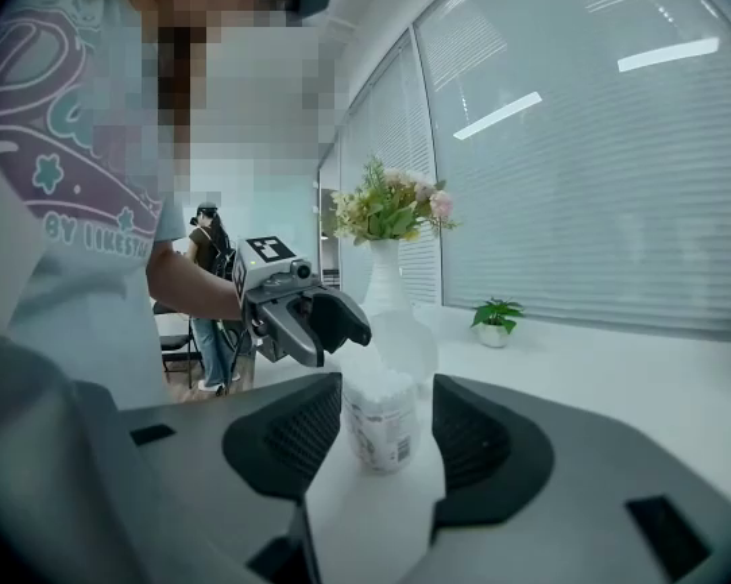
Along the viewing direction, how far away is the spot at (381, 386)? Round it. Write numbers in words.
Twelve centimetres.
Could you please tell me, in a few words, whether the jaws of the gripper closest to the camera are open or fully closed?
Open, with a gap between them
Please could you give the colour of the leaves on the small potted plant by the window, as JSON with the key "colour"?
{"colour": "green"}
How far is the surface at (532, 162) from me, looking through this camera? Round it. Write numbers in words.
Thirty-seven centimetres.
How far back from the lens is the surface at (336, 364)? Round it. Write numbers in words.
Thirty centimetres.
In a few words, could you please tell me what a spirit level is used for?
Checking that surfaces are level
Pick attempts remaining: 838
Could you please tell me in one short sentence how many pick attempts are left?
There are 838 pick attempts left.
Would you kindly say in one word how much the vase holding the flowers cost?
Unknown
